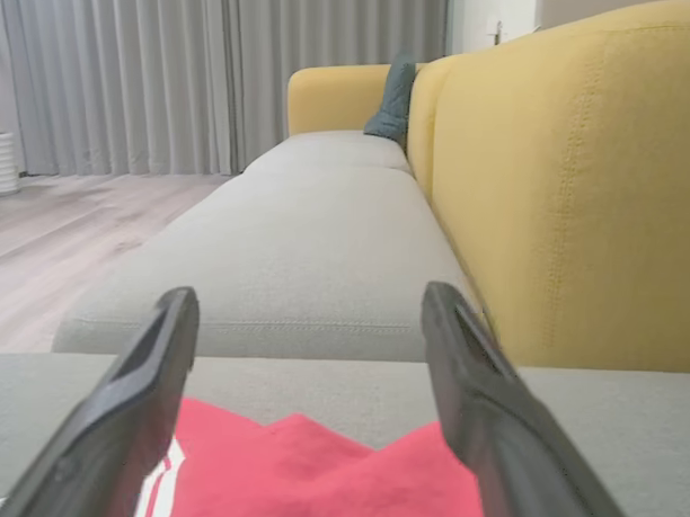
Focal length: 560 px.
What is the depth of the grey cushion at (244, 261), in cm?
84.2
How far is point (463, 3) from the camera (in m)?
2.983
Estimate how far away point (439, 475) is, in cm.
25.5
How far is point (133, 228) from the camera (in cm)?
247.4
